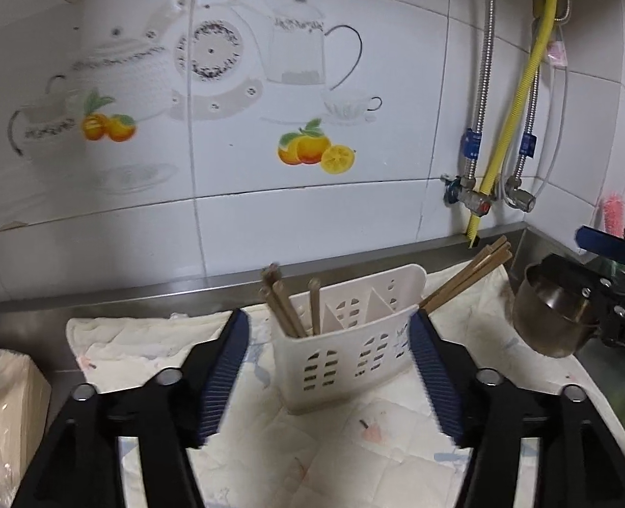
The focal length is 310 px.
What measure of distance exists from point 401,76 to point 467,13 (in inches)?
6.63

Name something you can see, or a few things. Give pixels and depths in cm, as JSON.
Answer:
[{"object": "quilted cloth", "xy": [326, 466], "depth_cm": 29.0}, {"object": "steel bowl", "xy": [545, 318], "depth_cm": 38.3}, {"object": "white utensil caddy", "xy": [352, 339], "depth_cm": 30.1}, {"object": "steel ledge", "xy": [123, 298], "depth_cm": 34.4}, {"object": "chopsticks", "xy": [288, 308], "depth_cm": 22.9}]

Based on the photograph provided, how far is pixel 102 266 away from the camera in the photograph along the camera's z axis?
0.336 meters

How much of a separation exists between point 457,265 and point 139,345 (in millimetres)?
528

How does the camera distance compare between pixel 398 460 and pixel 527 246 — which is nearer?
pixel 398 460

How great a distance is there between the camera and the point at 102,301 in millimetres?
333

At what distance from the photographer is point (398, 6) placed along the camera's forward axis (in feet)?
0.956

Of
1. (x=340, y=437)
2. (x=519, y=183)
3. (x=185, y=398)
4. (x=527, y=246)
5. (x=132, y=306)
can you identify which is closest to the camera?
(x=185, y=398)

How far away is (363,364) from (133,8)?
1.516ft

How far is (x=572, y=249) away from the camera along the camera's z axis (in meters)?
0.487

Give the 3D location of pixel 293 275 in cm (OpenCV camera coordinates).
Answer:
(-2.5, 2.8, 41.7)

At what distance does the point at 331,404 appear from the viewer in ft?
1.184

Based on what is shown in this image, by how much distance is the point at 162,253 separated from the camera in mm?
360

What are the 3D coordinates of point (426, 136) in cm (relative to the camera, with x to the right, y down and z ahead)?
(16.1, -16.6, 40.4)

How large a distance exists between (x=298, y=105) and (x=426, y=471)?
1.452 feet

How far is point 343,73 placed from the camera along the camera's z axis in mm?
322

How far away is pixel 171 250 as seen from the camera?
1.190 ft

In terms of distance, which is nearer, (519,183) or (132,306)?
(132,306)
